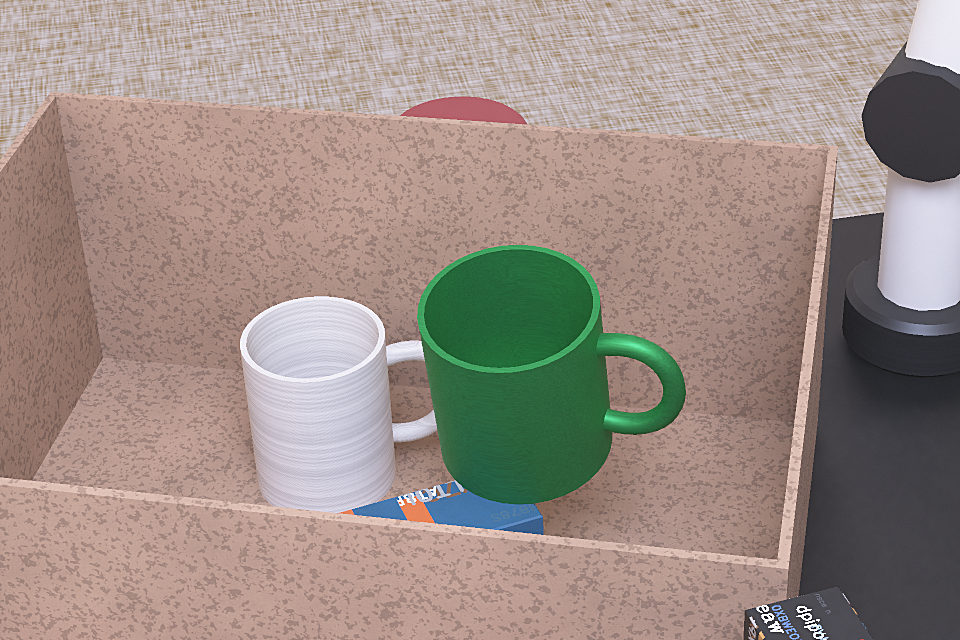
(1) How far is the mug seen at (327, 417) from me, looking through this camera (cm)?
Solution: 99.1 cm
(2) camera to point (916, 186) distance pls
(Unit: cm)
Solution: 105.8 cm
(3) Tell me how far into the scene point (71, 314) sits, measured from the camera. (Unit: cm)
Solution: 109.6 cm
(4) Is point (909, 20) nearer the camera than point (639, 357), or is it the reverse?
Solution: point (639, 357)
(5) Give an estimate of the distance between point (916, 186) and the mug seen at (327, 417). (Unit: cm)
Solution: 32.7 cm
